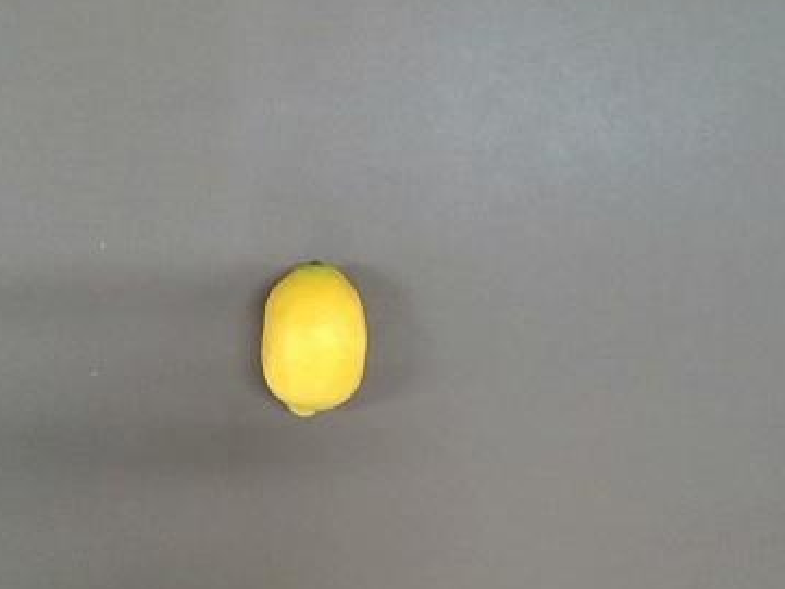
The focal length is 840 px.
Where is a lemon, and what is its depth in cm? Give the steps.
Position in the image: (316, 324)
Edges: (314, 261), (314, 414)
Size in the image = 414 - 261 = 153 px
True size ~ 8.8 cm
Distance from the camera = focal length * true size / size in the image = 840 * 8.8 / 153 = 48.3 cm
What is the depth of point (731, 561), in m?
0.559
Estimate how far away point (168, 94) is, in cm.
50.2
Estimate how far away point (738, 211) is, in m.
0.512
